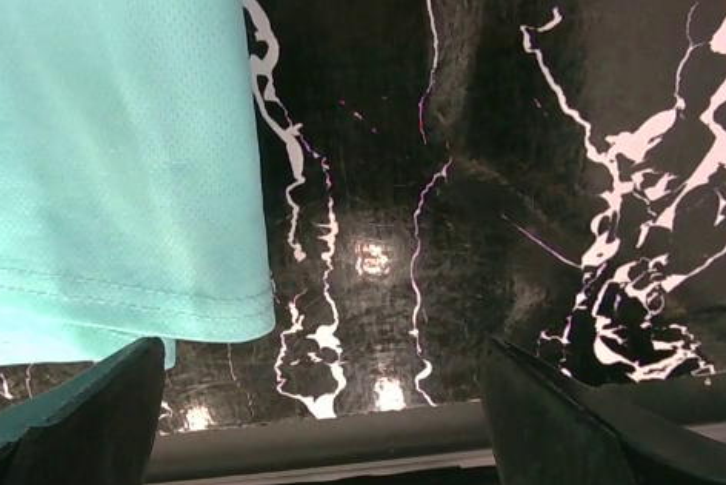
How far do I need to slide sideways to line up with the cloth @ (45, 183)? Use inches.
3.0 left
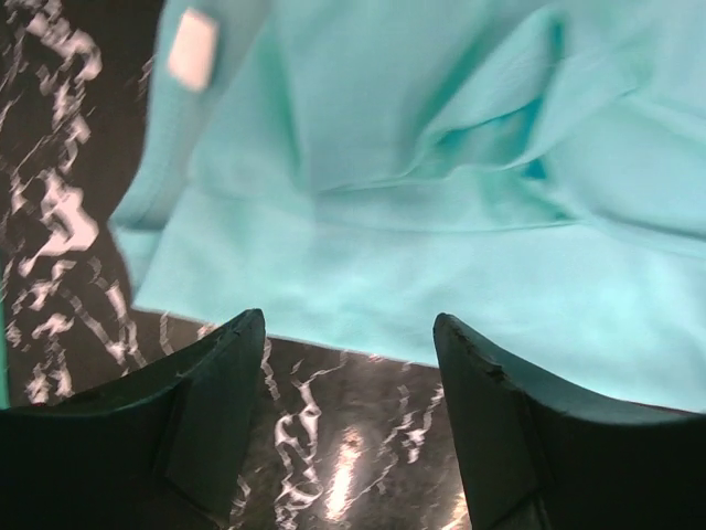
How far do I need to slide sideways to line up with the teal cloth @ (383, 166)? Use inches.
0.6 right
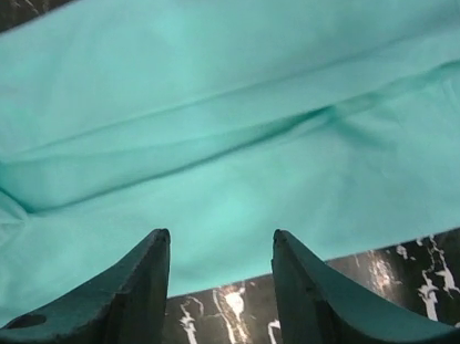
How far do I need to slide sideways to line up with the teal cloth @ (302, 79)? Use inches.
2.1 right
